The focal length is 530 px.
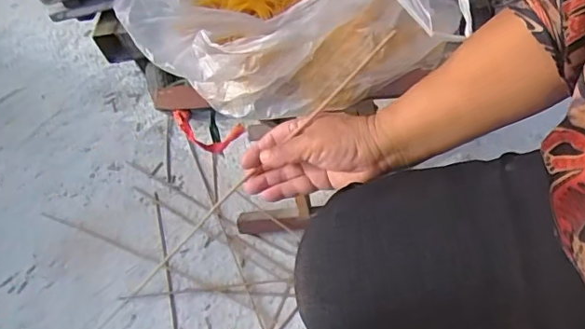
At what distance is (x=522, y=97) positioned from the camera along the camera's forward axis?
1.239 ft

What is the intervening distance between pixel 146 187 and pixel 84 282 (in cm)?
18.3

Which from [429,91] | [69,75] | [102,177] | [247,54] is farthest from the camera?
[69,75]

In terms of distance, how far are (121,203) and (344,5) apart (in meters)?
0.616

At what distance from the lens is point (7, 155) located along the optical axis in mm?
1117

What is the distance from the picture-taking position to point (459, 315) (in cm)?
34.2

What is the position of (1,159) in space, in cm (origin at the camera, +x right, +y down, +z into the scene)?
(-55.7, -1.2, 111.8)

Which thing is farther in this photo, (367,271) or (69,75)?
(69,75)

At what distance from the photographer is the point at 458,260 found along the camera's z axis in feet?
1.122

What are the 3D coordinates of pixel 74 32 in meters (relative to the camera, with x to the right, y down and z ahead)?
(-0.494, -0.309, 1.290)

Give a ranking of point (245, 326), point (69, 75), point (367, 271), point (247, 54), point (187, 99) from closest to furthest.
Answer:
point (367, 271)
point (247, 54)
point (187, 99)
point (245, 326)
point (69, 75)

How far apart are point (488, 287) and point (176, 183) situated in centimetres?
71.0

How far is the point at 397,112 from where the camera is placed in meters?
0.427

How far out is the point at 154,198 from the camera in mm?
960

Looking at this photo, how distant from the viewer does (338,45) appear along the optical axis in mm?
550

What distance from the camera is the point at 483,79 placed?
0.386 meters

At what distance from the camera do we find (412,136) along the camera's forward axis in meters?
0.426

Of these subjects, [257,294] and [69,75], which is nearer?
[257,294]

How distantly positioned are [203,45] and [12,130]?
0.818 m

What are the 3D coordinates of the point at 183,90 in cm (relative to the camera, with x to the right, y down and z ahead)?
(-11.7, -8.2, 60.2)

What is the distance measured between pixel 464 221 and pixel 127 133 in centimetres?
83.9

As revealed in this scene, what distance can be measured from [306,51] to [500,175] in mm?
234

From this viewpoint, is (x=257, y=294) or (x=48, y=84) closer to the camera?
(x=257, y=294)
